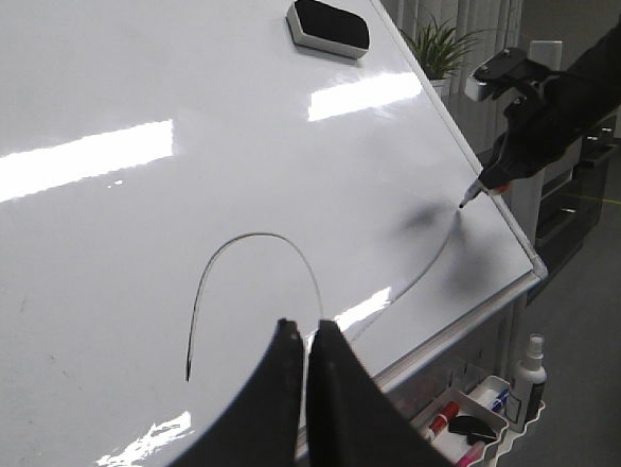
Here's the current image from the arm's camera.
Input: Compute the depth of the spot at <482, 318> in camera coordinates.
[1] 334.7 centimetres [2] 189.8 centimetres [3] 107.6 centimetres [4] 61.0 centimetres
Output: [4]
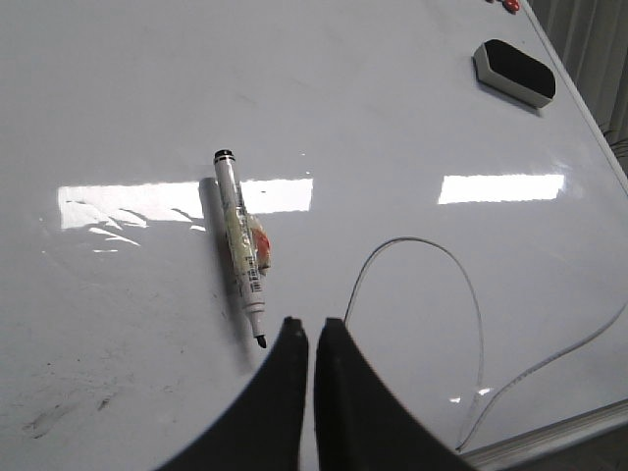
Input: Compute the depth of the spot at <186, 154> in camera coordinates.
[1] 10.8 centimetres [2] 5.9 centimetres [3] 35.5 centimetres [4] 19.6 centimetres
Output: [3]
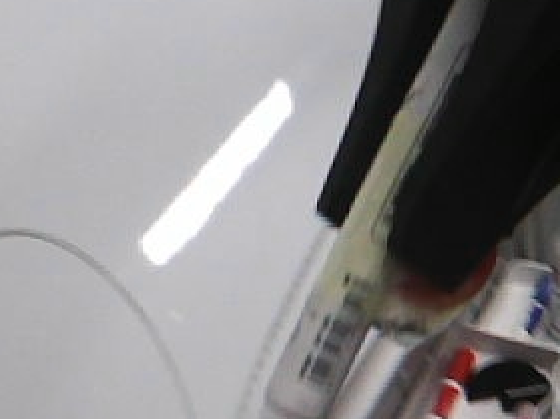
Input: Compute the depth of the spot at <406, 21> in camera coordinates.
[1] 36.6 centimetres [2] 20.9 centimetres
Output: [2]
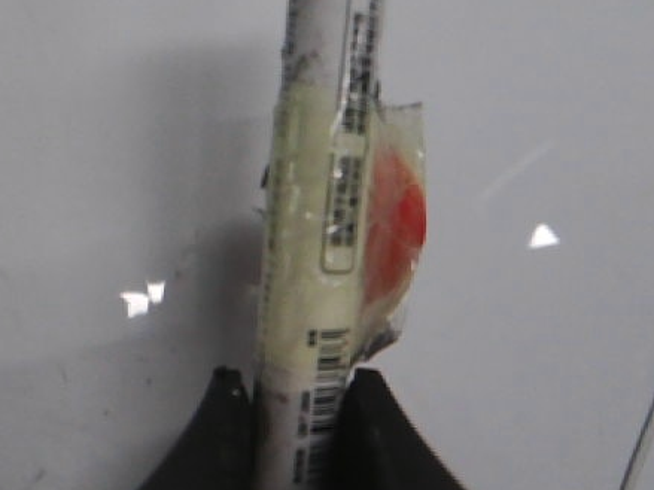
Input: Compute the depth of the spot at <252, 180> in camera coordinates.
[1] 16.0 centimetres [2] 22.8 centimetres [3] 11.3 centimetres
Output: [1]
